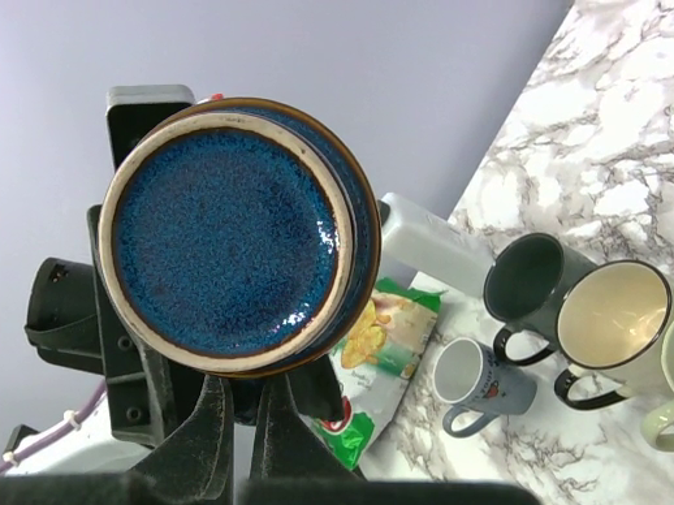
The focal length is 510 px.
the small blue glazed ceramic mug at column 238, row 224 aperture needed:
5.8 centimetres
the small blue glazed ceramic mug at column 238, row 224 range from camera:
10.5 centimetres
